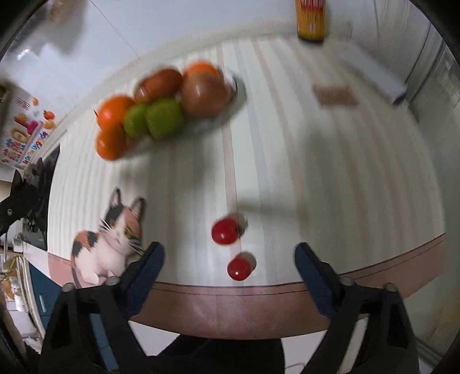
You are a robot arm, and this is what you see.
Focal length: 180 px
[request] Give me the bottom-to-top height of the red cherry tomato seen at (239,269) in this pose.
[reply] I'd say 19 mm.
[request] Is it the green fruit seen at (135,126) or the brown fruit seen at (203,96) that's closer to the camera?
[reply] That's the brown fruit.
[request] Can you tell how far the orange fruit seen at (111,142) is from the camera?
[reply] The camera is 219 mm from the orange fruit seen at (111,142).
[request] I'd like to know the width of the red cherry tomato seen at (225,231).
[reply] Maybe 29 mm.
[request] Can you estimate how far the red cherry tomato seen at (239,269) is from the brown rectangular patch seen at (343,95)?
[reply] Close to 300 mm.
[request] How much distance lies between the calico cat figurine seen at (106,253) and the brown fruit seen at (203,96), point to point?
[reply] approx 294 mm
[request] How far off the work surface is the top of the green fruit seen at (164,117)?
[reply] It reaches 61 mm.
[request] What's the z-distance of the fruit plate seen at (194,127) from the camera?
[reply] The camera is 242 mm from the fruit plate seen at (194,127).
